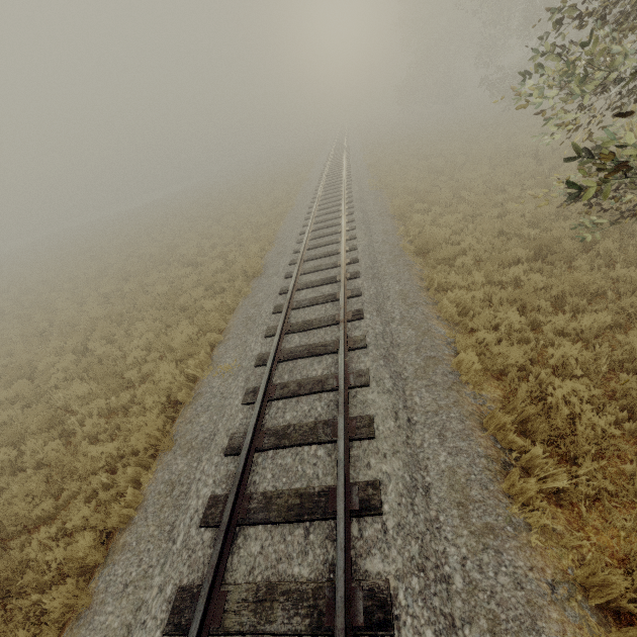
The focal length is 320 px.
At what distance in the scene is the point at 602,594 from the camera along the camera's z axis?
3208 millimetres

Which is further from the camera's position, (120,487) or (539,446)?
(120,487)

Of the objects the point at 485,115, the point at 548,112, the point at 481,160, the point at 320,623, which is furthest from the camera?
the point at 485,115

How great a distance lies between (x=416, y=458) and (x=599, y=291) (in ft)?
19.4

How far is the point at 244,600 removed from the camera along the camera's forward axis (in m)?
3.58

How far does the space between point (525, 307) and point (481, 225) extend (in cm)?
419

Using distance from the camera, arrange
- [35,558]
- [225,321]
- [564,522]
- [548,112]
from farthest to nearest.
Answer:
1. [548,112]
2. [225,321]
3. [35,558]
4. [564,522]

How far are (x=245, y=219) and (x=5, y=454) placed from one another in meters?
17.1

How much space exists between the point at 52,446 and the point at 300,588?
676 cm

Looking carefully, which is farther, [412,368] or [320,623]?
[412,368]

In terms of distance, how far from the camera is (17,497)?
6.18 m

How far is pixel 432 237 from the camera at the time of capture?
10408mm

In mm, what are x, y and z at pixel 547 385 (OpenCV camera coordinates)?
(3807, 1115, 5365)

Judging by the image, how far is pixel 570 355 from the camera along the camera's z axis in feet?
18.6

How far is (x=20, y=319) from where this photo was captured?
52.4 feet

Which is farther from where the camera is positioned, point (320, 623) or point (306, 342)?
point (306, 342)

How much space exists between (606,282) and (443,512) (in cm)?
633

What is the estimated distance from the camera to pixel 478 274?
7873 mm

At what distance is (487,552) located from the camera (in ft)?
11.5

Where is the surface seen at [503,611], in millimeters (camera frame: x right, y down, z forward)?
(1770, 2805, 3105)

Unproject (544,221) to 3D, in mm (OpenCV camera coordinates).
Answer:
(7169, -3065, 10222)

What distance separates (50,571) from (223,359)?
15.1ft
